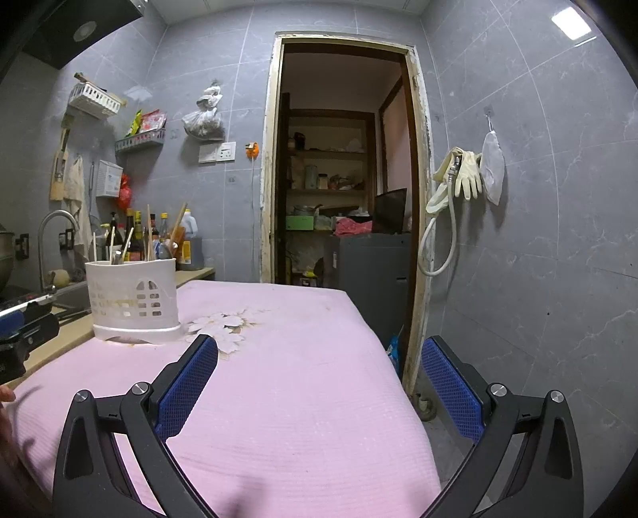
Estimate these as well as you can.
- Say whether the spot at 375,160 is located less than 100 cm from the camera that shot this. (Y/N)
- N
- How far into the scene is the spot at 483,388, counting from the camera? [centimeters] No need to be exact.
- around 6 cm
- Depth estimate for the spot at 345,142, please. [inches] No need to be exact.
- around 84 in
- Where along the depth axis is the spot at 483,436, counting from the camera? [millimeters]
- around 44 mm
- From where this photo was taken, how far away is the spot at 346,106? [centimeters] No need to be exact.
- around 198 cm
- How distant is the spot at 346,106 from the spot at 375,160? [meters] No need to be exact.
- around 0.62 m
